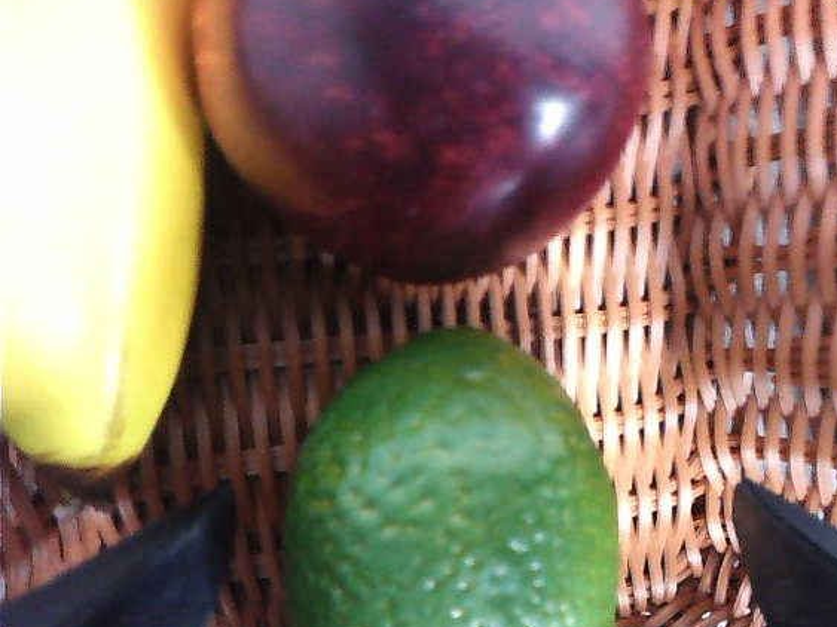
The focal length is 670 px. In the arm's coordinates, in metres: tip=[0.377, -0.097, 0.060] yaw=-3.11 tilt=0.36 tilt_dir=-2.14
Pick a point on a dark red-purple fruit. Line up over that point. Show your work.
Dark red-purple fruit: at (431, 116)
Going straight down, the gripper lands at: (492, 501)
Gap right in the picture ~ -0.014 m
Gap up in the picture ~ 0.059 m
Picture right, in the arm's axes = (cos(yaw), sin(yaw)) = (cos(-3.11), sin(-3.11)) = (-1.000, -0.032)
Picture up, in the arm's axes = (-sin(yaw), cos(yaw)) = (0.032, -1.000)
Move = gap right * picture right + gap up * picture up = -0.014 * (-1.000, -0.032) + 0.059 * (0.032, -1.000) = (0.016, -0.059) m
Goal = tip + move = (0.377, -0.097) + (0.016, -0.059) = (0.393, -0.156) m
Length of the move = sqrt(0.016**2 + (-0.059)**2) = 0.061 m
Lined up to begin with (within 0.02 m)? 0.061 >= 0.02, so no
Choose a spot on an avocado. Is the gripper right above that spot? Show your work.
Avocado: at (454, 525)
Going straight down, the gripper lands at: (492, 501)
Gap right in the picture ~ -0.010 m
Gap up in the picture ~ 0.004 m
Picture right, in the arm's axes = (cos(yaw), sin(yaw)) = (cos(-3.11), sin(-3.11)) = (-1.000, -0.032)
Picture up, in the arm's axes = (-sin(yaw), cos(yaw)) = (0.032, -1.000)
Move = gap right * picture right + gap up * picture up = -0.010 * (-1.000, -0.032) + 0.004 * (0.032, -1.000) = (0.010, -0.004) m
Goal = tip + move = (0.377, -0.097) + (0.010, -0.004) = (0.387, -0.101) m
Length of the move = sqrt(0.010**2 + (-0.004)**2) = 0.011 m
Lined up (within 0.02 m)? 0.011 < 0.02, so yes
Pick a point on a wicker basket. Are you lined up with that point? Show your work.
Wicker basket: at (773, 280)
Going straight down, the gripper lands at: (492, 501)
Gap right in the picture ~ 0.059 m
Gap up in the picture ~ 0.040 m
Picture right, in the arm's axes = (cos(yaw), sin(yaw)) = (cos(-3.11), sin(-3.11)) = (-1.000, -0.032)
Picture up, in the arm's axes = (-sin(yaw), cos(yaw)) = (0.032, -1.000)
Move = gap right * picture right + gap up * picture up = 0.059 * (-1.000, -0.032) + 0.040 * (0.032, -1.000) = (-0.058, -0.042) m
Goal = tip + move = (0.377, -0.097) + (-0.058, -0.042) = (0.319, -0.139) m
Length of the move = sqrt((-0.058)**2 + (-0.042)**2) = 0.072 m
Lined up (within 0.02 m)? 0.072 >= 0.02, so no
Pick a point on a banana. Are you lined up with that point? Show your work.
Banana: at (89, 205)
Going straight down, the gripper lands at: (492, 501)
Gap right in the picture ~ -0.059 m
Gap up in the picture ~ 0.051 m
Picture right, in the arm's axes = (cos(yaw), sin(yaw)) = (cos(-3.11), sin(-3.11)) = (-1.000, -0.032)
Picture up, in the arm's axes = (-sin(yaw), cos(yaw)) = (0.032, -1.000)
Move = gap right * picture right + gap up * picture up = -0.059 * (-1.000, -0.032) + 0.051 * (0.032, -1.000) = (0.061, -0.049) m
Goal = tip + move = (0.377, -0.097) + (0.061, -0.049) = (0.438, -0.146) m
Length of the move = sqrt(0.061**2 + (-0.049)**2) = 0.078 m
Lined up (within 0.02 m)? 0.078 >= 0.02, so no
